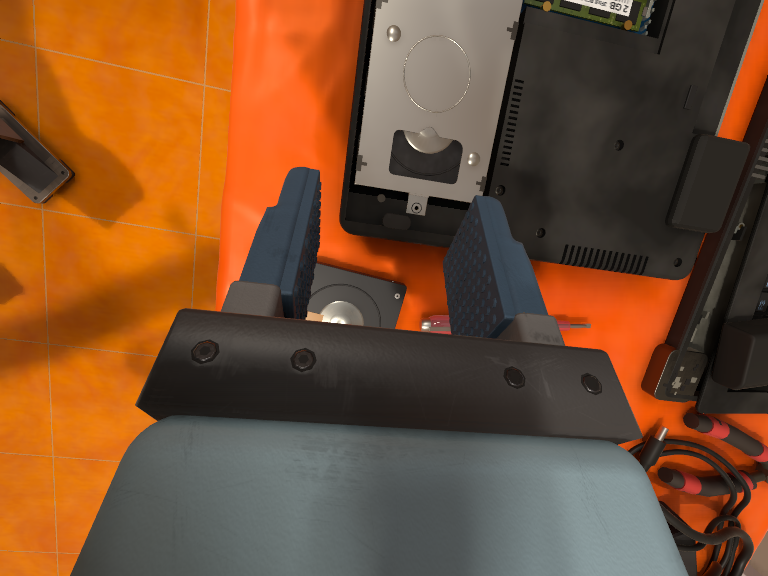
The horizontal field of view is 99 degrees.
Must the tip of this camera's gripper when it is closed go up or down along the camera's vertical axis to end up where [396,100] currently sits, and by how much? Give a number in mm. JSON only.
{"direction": "up", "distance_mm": 72}

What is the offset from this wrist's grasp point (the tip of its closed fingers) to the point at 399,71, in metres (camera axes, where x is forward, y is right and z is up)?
(0.038, 0.006, 0.085)

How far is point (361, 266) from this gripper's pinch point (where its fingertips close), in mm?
89

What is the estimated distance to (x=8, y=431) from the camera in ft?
3.234

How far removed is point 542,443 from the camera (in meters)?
0.062

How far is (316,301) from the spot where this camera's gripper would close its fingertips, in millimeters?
99

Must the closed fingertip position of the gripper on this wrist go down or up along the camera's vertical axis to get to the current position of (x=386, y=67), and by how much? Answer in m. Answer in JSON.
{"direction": "up", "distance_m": 0.086}

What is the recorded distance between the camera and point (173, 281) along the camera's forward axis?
0.930 metres

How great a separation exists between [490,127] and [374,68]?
0.068 metres

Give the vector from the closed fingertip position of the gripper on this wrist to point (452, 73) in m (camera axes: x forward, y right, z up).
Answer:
(0.041, 0.033, 0.085)

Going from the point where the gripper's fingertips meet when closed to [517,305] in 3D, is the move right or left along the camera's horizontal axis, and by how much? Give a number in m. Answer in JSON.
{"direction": "right", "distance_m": 0.034}

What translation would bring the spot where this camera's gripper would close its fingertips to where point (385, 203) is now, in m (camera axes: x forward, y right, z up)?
(0.055, -0.002, 0.022)

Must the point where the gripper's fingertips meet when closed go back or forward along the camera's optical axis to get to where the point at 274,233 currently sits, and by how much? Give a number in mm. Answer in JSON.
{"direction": "back", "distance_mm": 40}

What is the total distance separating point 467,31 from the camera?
6.53 inches

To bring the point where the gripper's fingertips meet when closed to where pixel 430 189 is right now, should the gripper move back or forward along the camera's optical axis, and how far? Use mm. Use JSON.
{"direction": "forward", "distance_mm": 54}

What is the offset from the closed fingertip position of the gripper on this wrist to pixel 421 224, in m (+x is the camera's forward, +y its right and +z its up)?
(0.060, 0.019, 0.011)

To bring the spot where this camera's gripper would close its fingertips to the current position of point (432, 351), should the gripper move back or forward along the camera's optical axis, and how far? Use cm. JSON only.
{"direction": "back", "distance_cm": 6.0}

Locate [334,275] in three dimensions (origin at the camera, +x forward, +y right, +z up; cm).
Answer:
(20.6, -3.1, 0.8)

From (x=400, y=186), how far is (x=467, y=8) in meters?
0.091

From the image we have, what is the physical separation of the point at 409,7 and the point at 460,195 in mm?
94
